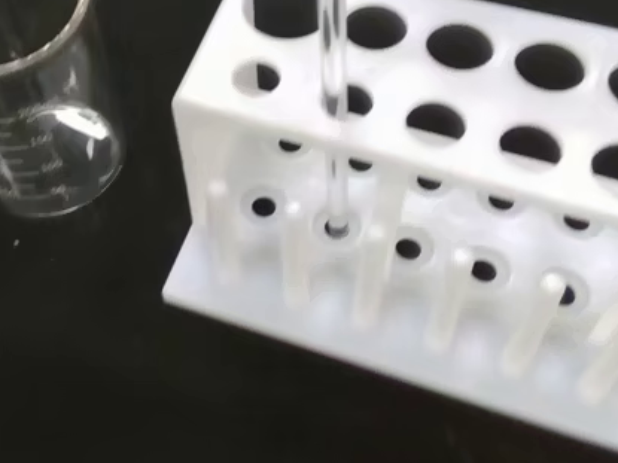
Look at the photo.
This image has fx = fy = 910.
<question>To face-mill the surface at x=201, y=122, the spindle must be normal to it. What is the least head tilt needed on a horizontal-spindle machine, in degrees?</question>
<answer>4</answer>
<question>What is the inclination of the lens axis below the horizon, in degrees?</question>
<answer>61</answer>
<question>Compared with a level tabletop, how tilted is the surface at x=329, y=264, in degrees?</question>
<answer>2</answer>
